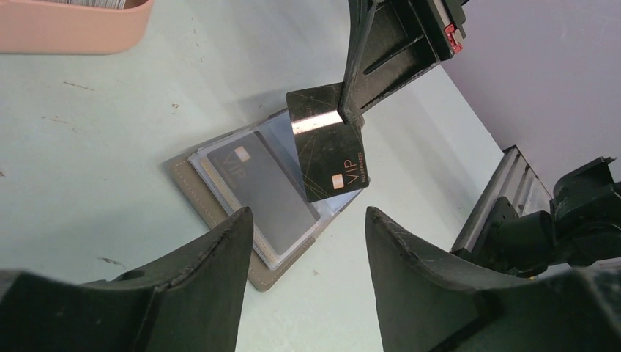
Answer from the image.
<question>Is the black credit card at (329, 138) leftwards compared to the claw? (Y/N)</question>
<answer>N.</answer>
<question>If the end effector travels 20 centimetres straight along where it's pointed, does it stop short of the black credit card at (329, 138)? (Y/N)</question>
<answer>N.</answer>
